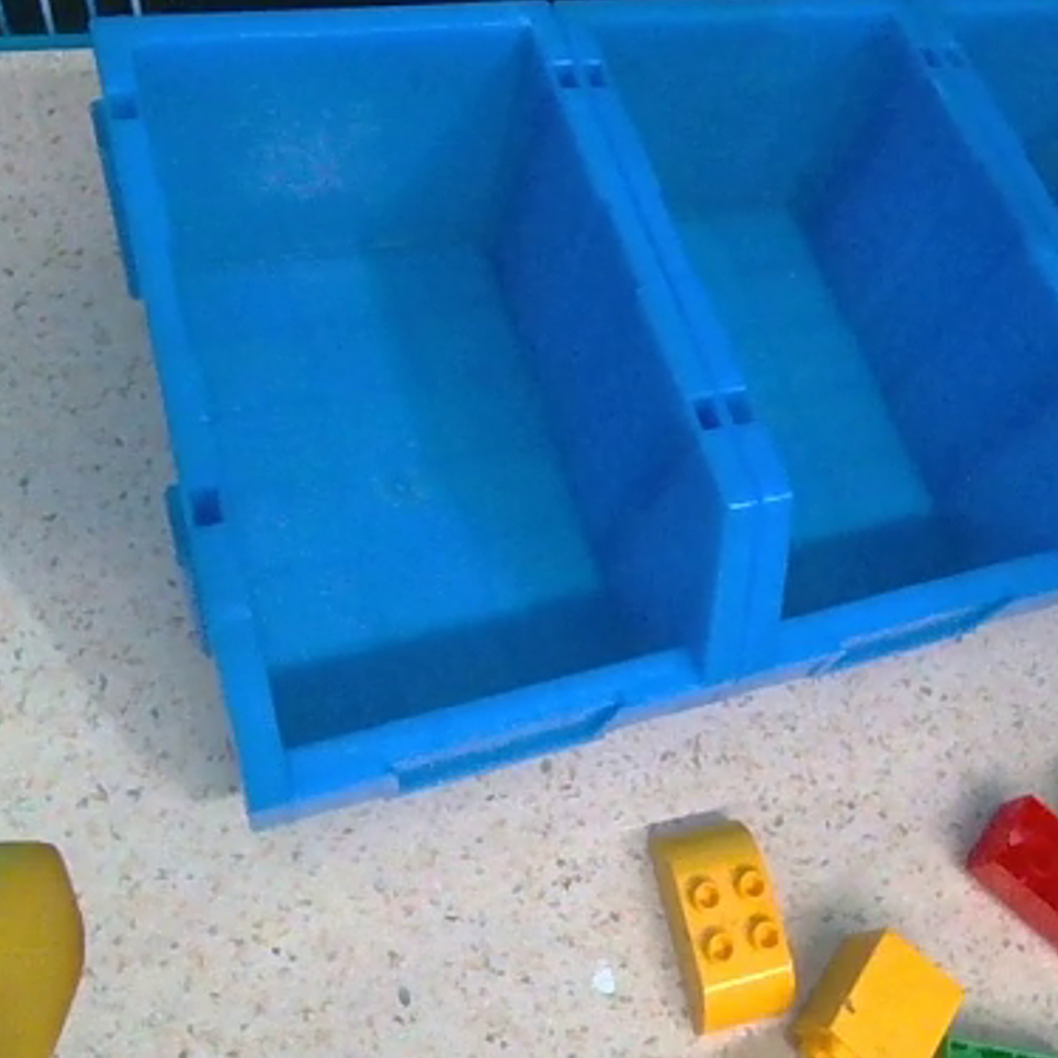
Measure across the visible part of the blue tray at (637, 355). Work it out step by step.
Physical size ≈ 24.6 cm
Edges: (704, 1), (855, 660)
Size in the image = √((855 − 704)² + (660 − 1)²) = 676 px
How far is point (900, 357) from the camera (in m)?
0.469
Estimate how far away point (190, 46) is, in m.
0.345
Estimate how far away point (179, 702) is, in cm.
36.1
